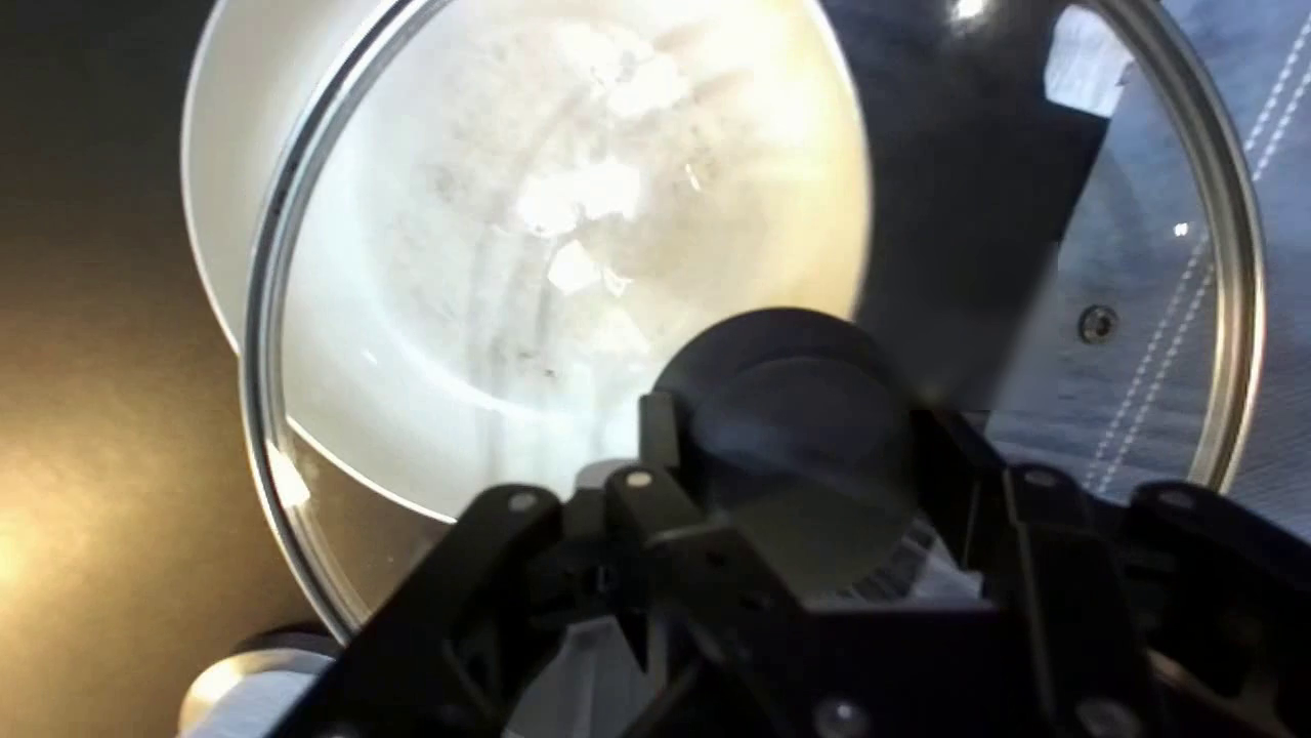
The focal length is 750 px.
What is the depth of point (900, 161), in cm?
32.6
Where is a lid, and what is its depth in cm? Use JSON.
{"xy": [585, 175], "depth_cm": 33.6}
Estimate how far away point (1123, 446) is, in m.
0.350
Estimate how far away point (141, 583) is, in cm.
44.2
